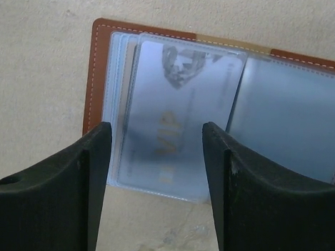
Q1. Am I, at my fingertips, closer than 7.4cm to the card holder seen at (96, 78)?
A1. yes

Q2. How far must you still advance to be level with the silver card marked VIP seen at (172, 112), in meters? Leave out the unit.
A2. 0.012

